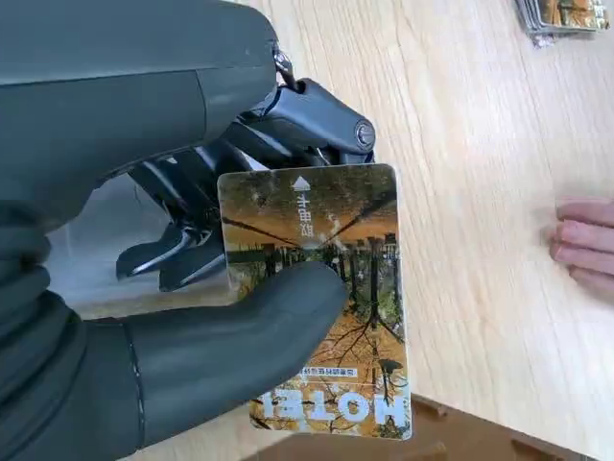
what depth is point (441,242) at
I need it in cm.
26.7

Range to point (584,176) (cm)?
34.5

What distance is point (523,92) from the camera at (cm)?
32.8

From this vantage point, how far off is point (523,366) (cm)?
27.8

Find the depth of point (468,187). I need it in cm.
28.5

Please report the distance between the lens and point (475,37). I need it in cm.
31.2

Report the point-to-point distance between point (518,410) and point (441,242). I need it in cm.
12.8

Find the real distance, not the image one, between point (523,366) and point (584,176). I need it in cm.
18.5

